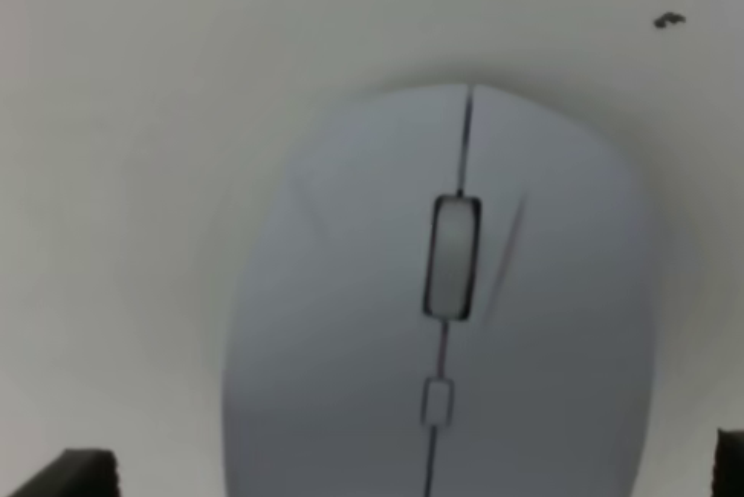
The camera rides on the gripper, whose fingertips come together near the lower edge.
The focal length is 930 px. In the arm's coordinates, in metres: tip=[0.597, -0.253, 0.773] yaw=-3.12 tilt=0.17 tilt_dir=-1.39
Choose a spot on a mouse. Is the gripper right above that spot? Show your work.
Mouse: pixel (440, 357)
Going straight down, the gripper lands at: (405, 462)
Error right in the image ≈ 0.004 m
Error up in the image ≈ 0.014 m
Image right, in the arm's axes = (cos(yaw), sin(yaw)) = (cos(-3.12), sin(-3.12)) = (-1.000, -0.022)
Image up, in the arm's axes = (-sin(yaw), cos(yaw)) = (0.022, -1.000)
Move = error right · image right + error up · image up = 0.004 · (-1.000, -0.022) + 0.014 · (0.022, -1.000) = (-0.004, -0.014) m
Target = tip + move = (0.597, -0.253) + (-0.004, -0.014) = (0.593, -0.267) m
Distance to move = √((-0.004)² + (-0.014)²) = 0.015 m
Lined up (within 0.02 m)? 0.015 < 0.02, so yes
